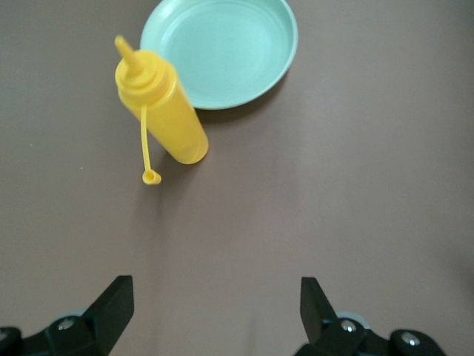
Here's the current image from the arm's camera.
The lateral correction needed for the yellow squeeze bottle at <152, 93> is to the left.
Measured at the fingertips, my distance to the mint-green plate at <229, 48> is 31.4cm.
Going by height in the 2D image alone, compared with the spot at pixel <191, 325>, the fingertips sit higher.
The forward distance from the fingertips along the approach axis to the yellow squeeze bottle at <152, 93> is 5.5cm.
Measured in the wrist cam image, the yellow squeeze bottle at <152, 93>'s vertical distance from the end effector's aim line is 11.6cm up.
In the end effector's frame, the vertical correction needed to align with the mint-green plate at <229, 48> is 20.6cm up.
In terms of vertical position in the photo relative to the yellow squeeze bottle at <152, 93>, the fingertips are further down.
